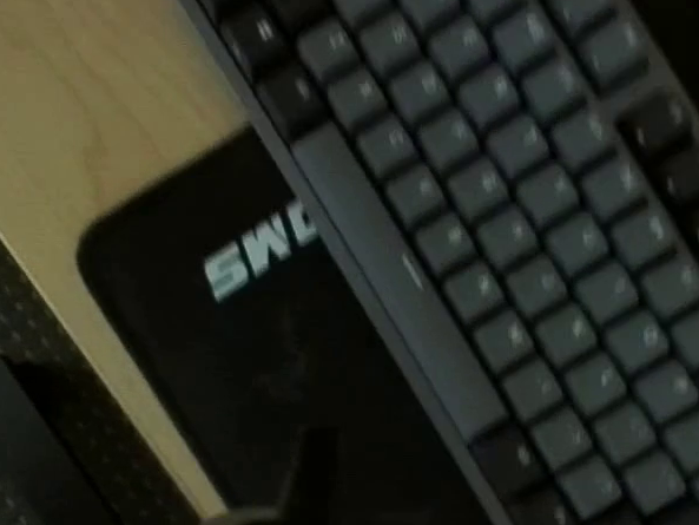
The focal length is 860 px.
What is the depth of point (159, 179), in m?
0.318
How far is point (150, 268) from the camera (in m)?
0.319
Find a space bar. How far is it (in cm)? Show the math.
Location: (351, 202)
Opposite edges: (309, 135), (486, 429)
Span in the image = sqrt((486 - 309)^2 + (429 - 135)^2) = 343 px
Physical span ≈ 11.7 cm
Depth = focal length * physical span / span in the image = 860 * 11.7 / 343 = 29.3 cm
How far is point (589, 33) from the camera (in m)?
0.289
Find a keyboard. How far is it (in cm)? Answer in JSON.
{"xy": [487, 137], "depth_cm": 29.2}
